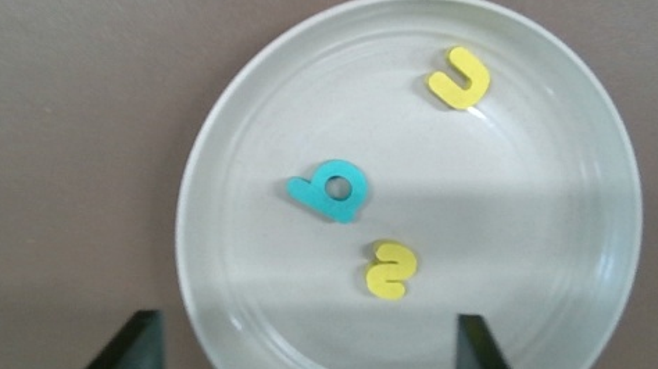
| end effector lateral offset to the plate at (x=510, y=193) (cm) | right 8.5 |
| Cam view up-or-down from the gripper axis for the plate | up |
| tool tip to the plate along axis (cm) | 8.5 |
